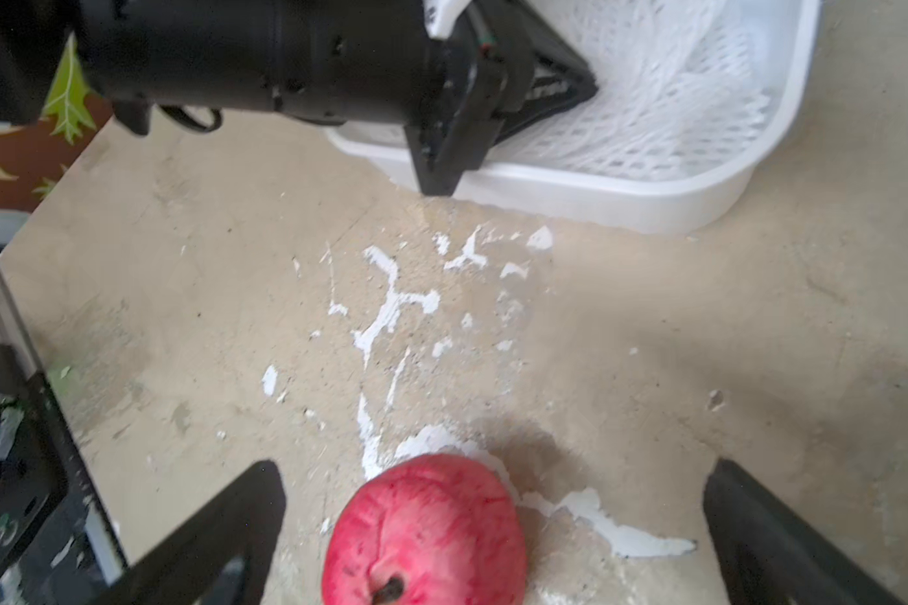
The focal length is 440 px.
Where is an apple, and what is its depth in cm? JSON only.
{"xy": [426, 558], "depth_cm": 14.4}
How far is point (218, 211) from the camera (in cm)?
37.0
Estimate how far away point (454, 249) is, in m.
0.267
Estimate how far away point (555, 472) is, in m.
0.199
